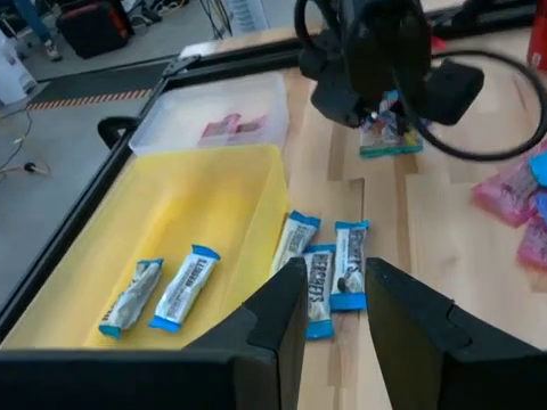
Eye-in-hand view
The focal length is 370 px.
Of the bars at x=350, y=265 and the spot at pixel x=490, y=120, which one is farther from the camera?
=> The spot at pixel x=490, y=120
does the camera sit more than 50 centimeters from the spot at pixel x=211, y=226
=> No
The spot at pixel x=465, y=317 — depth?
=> 6.6 centimeters
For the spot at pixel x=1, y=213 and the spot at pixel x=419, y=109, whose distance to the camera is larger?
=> The spot at pixel x=1, y=213
